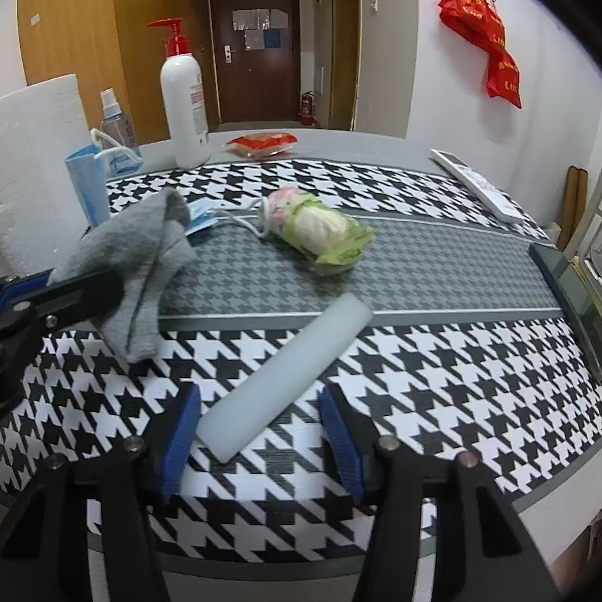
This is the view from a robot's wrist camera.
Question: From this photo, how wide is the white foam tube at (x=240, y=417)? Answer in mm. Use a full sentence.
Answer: A gripper closing on the white foam tube at (x=240, y=417) needs an opening of about 22mm.

